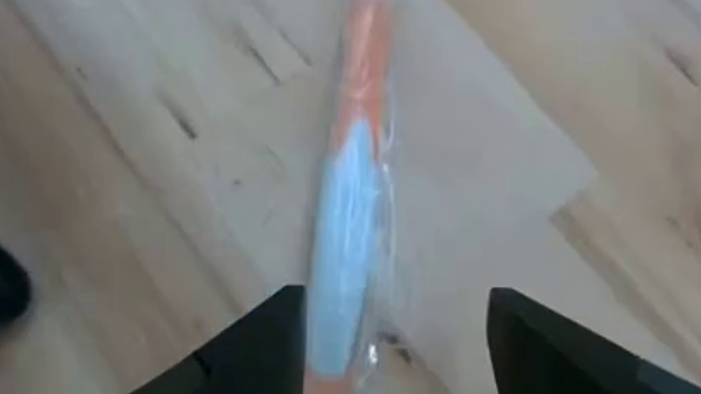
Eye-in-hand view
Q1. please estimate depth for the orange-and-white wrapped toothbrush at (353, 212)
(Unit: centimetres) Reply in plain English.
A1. The z-distance from the camera to the orange-and-white wrapped toothbrush at (353, 212) is 13.8 centimetres.

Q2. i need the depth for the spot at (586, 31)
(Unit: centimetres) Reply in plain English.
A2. The estimated depth of the spot at (586, 31) from the camera is 16.5 centimetres.

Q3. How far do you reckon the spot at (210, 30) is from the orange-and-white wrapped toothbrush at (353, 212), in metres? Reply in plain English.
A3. The vector from the spot at (210, 30) to the orange-and-white wrapped toothbrush at (353, 212) has a length of 0.064 metres.

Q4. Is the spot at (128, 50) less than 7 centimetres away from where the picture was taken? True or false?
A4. false

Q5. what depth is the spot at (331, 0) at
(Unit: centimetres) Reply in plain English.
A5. The distance from the camera to the spot at (331, 0) is 15.8 centimetres.

